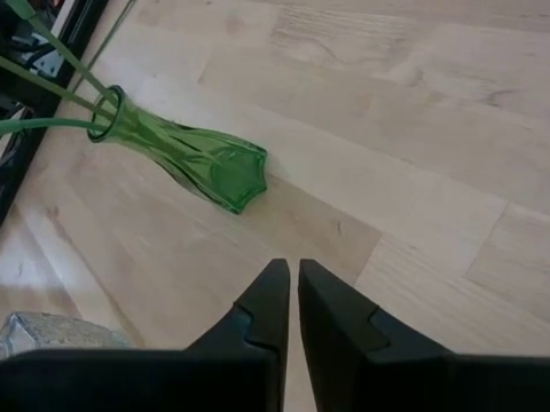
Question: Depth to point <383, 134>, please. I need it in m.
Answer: 0.251

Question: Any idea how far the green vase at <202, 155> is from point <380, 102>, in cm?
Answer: 13.0

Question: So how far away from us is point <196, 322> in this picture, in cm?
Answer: 30.2

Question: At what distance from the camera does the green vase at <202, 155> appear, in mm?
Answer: 264

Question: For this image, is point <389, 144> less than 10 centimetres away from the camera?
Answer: No.

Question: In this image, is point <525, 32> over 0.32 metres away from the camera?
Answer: No.

